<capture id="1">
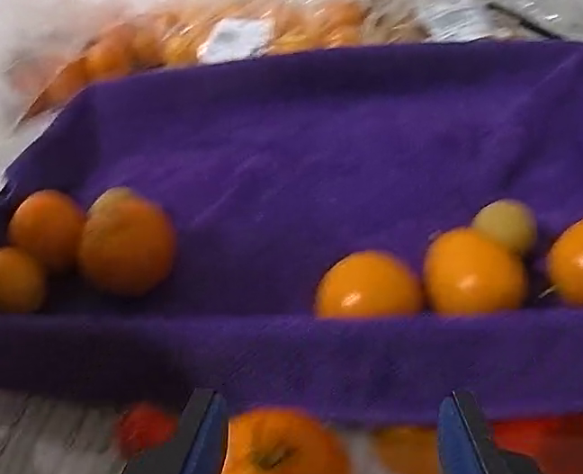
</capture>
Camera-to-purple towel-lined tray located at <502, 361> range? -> around 14.8 centimetres
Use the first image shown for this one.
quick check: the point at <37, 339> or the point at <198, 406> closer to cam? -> the point at <198, 406>
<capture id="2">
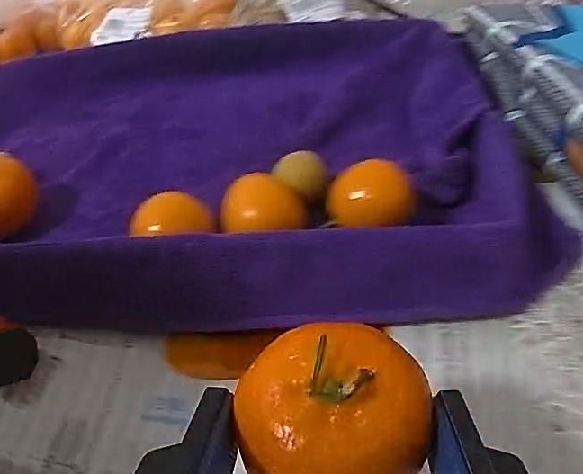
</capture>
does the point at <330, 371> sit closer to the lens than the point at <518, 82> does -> yes
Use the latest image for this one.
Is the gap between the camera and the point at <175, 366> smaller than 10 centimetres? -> no
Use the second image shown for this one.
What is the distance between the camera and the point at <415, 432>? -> around 10.3 centimetres
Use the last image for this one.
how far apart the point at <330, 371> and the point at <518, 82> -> around 21.8 centimetres
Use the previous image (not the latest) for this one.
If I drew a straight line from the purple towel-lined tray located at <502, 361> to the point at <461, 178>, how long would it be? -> around 11.8 centimetres
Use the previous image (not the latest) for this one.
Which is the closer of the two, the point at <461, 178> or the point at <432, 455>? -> the point at <432, 455>
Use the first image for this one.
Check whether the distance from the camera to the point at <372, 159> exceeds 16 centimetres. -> yes
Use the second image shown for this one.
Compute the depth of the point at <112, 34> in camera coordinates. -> around 41.8 centimetres
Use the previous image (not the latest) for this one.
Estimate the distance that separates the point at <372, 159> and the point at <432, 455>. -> around 15.7 centimetres
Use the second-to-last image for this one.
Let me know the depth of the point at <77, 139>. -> around 32.1 centimetres
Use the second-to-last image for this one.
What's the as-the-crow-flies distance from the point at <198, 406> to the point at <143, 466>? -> around 2.1 centimetres
